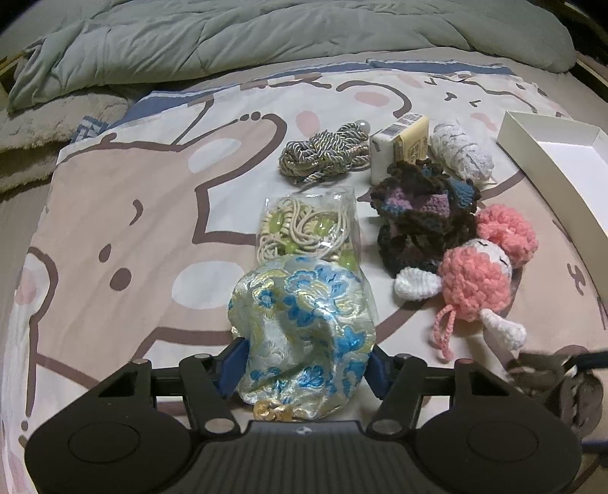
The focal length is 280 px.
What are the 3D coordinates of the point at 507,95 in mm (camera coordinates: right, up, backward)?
(376, 334, -336)

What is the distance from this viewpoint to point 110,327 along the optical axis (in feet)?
0.65

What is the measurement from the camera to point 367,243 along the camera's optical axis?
0.22 meters

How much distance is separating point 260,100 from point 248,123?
5.0 cm

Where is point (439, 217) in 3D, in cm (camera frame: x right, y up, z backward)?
(8.9, 3.9, -16.7)

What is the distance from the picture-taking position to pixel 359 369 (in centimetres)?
11.6

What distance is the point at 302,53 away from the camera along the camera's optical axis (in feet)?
1.45

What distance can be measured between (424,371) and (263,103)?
35.4 cm

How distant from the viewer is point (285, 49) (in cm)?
42.9

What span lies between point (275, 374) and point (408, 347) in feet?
0.32

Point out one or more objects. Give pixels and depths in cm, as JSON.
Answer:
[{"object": "bed sheet", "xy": [125, 212], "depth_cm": 26.3}]

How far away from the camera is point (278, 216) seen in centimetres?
20.1

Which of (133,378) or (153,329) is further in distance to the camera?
(153,329)

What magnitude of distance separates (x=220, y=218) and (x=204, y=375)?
0.607 feet

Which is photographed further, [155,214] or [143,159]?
[143,159]

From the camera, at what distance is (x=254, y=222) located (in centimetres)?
23.8

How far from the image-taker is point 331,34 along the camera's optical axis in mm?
427

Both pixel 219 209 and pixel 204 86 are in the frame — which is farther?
pixel 204 86
